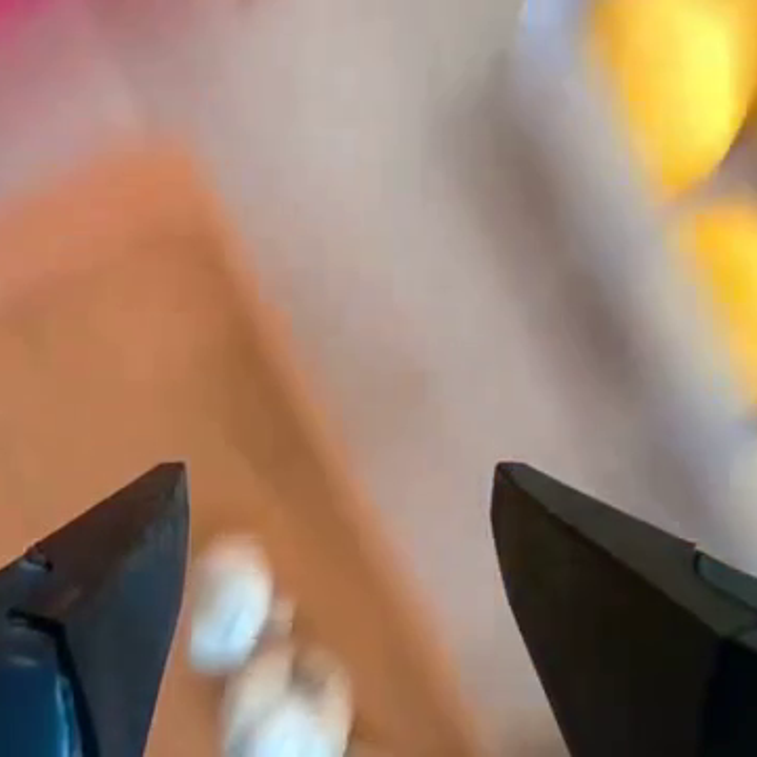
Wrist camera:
Query: How far apart are the jaw tips and the whitish garlic bulb at (234, 577)?
A. 16in
B. 4in
C. 8in
D. 32in
Result: B
